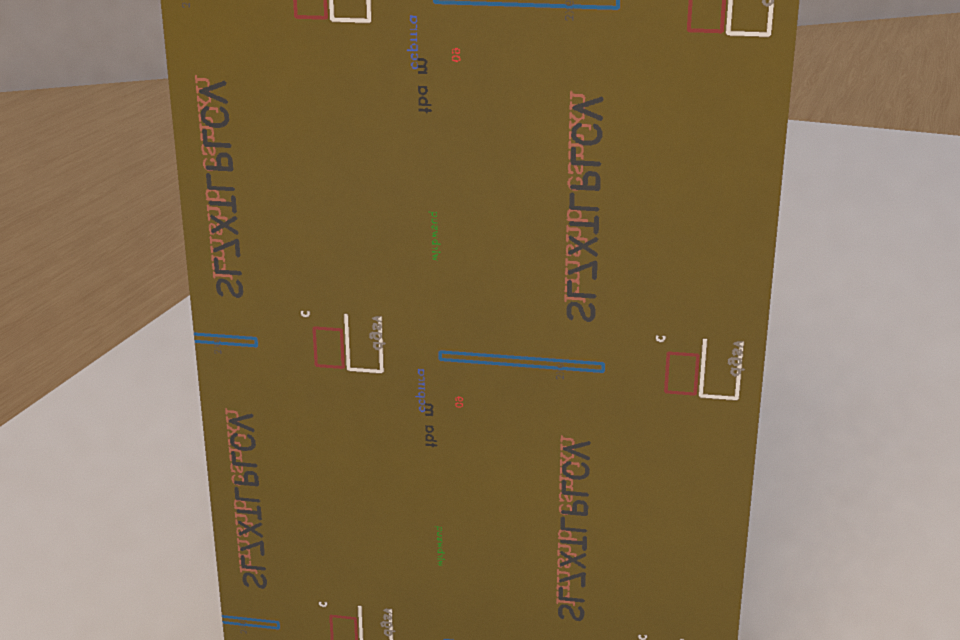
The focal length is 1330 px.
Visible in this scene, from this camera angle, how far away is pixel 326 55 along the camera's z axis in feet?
0.670

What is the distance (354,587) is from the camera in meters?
0.245

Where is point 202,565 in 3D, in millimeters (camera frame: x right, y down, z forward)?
(-69, 61, 330)

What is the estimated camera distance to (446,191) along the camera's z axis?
0.210 m

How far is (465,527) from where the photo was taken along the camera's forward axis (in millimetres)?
235

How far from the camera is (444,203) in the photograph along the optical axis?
211 millimetres

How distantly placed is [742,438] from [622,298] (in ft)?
0.103

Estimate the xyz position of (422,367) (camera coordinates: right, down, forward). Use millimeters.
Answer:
(-10, 8, 224)

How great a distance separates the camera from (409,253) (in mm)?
215

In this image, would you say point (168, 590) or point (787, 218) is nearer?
point (168, 590)

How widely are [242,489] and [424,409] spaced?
3.9cm

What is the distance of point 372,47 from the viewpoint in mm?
202

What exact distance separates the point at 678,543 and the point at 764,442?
0.537 ft

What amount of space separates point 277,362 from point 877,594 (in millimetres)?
169

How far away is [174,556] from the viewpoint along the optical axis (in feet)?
1.096

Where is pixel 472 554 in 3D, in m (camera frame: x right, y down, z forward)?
(-0.001, 0.042, 0.237)

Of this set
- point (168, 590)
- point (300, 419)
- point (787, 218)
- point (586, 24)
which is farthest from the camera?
point (787, 218)

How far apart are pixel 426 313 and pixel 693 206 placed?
0.047m

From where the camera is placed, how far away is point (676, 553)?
9.06 inches

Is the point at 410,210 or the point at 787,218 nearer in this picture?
the point at 410,210

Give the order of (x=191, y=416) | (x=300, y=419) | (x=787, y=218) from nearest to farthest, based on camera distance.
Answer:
(x=300, y=419)
(x=191, y=416)
(x=787, y=218)

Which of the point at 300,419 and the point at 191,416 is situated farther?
the point at 191,416
